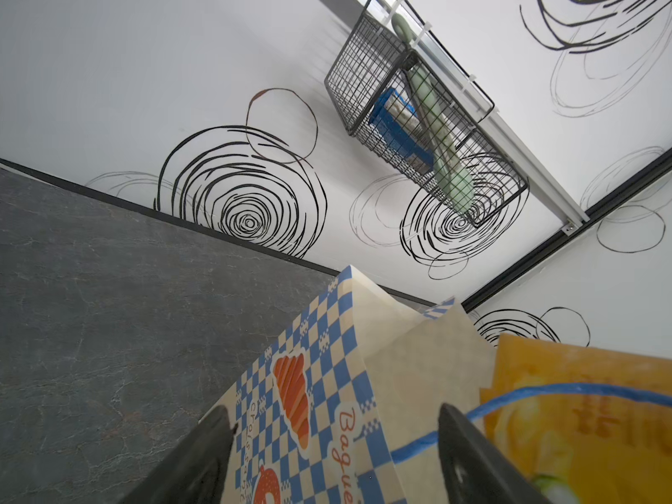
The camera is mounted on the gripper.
Of the spot at pixel (570, 80) and the spot at pixel (503, 200), the one with the larger depth is the spot at pixel (503, 200).
Along the camera's viewing axis, the spot at pixel (27, 58) is 0.351 m out.
Of the spot at pixel (660, 41) and the spot at pixel (95, 246), the one sitting further away is the spot at pixel (660, 41).
The spot at pixel (285, 35) appears at a camera distance of 0.387 m.
Looking through the camera, the spot at pixel (140, 305) is about 0.364 m away.
